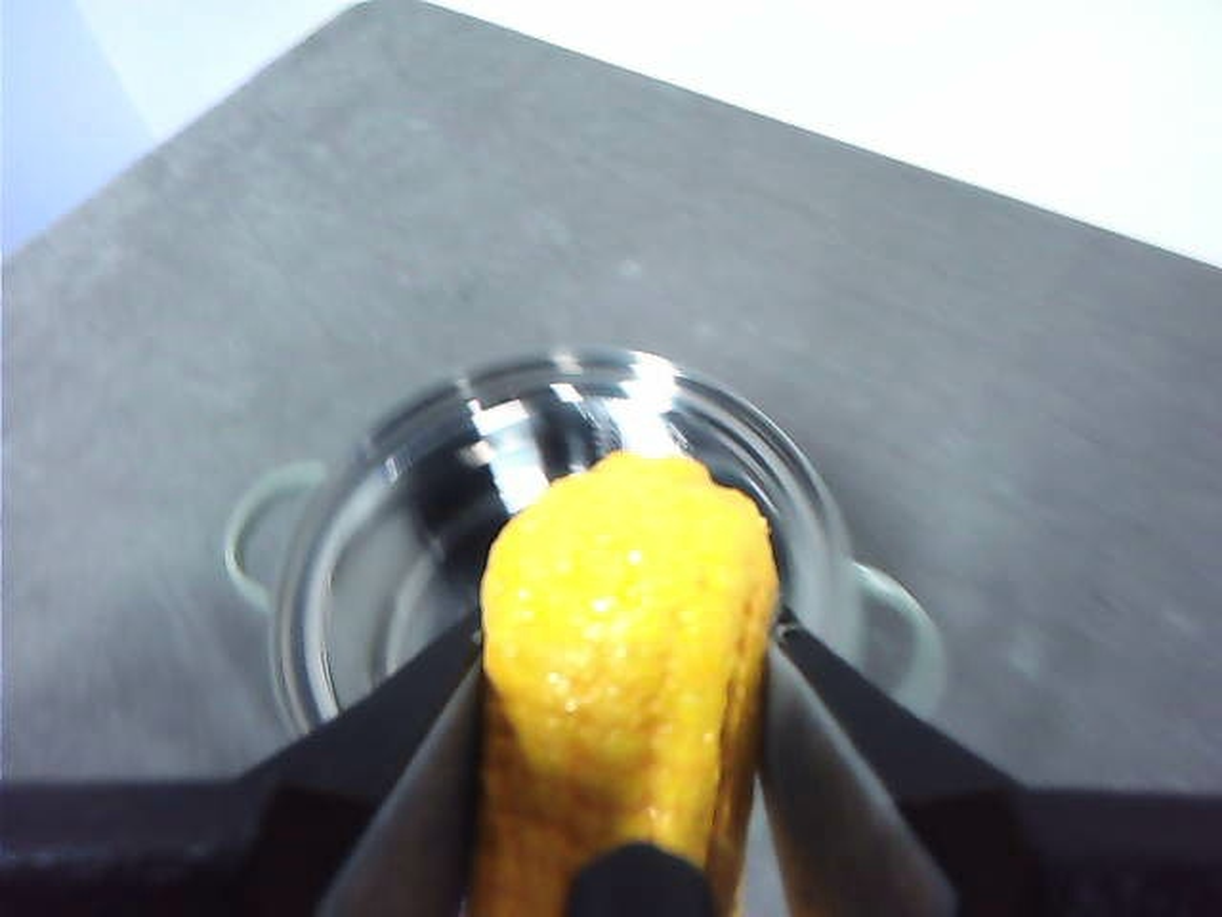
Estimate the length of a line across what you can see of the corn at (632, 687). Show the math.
Actual size ≈ 3.4 cm
Edges: (488, 682), (759, 692)
Apparent size = √((759 - 488)² + (692 - 682)²) = 271 px
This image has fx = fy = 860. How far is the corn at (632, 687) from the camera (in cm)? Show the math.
Distance = focal length × actual size / apparent size = 860 × 3.4 / 271 = 10.8 cm
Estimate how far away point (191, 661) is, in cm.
48.6
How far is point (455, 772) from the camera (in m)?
0.093
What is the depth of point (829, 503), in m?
0.368
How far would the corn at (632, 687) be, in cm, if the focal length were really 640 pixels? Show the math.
Distance = focal length × actual size / apparent size = 640 × 3.4 / 271 = 8.0 cm
